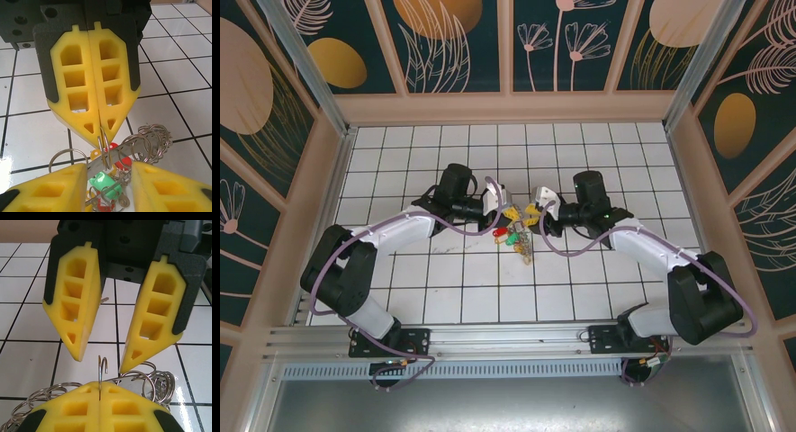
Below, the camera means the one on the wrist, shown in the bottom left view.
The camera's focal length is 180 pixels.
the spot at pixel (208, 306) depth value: 37.1 cm
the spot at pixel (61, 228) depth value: 9.5 cm
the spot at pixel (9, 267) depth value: 46.2 cm
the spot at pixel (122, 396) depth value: 7.5 cm
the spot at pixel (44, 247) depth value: 53.9 cm
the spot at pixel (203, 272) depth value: 8.8 cm
